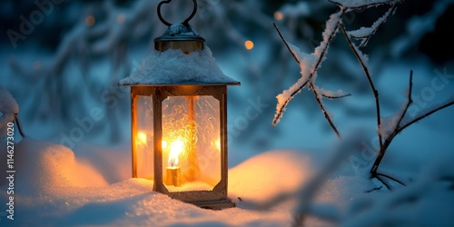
* **width across the candle inside lantern near column 173, row 163:** 0.02 m.
* **width across the lantern glass pane near column 191, row 143:** 0.10 m.
* **d(the forked branch near column 370, row 83, the candle inside lantern near column 173, row 163):** 0.38 m.
* **the lantern glass pane near column 191, row 143 camera distance:** 1.30 m.
* **the snow-covered branch near column 310, row 68 camera depth:** 1.19 m.
* **max-extent winner the candle inside lantern near column 173, row 163 vs the lantern glass pane near column 191, row 143:** The lantern glass pane.
